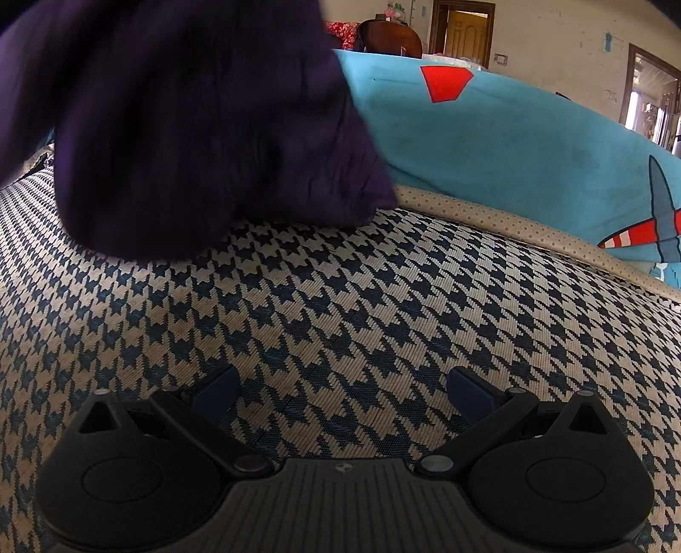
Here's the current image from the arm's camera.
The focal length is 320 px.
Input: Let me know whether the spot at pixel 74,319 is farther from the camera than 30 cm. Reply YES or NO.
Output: NO.
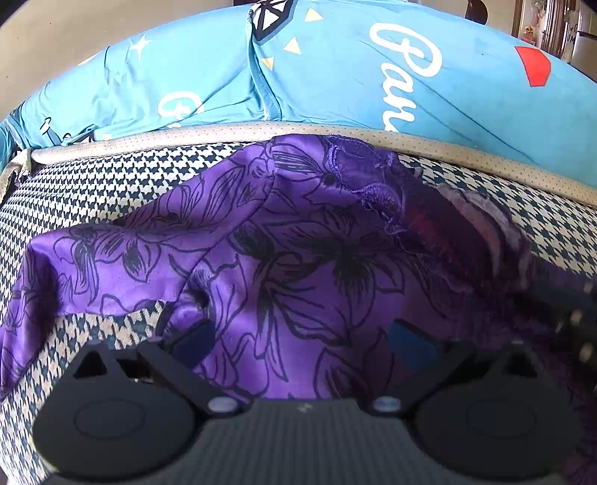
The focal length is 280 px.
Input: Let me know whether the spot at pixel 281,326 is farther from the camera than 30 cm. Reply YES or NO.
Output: NO.
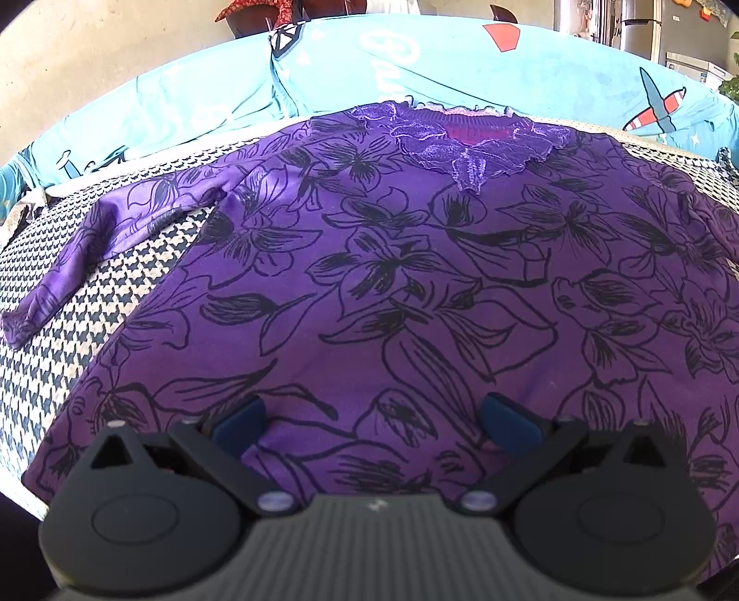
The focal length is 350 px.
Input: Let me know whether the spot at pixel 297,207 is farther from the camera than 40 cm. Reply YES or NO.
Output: NO.
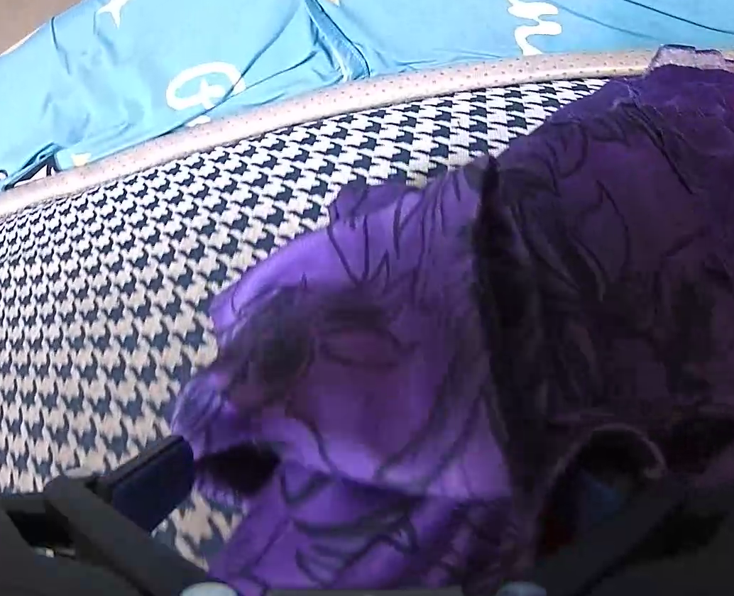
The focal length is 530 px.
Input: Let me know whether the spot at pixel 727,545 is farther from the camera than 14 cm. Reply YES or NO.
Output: NO.
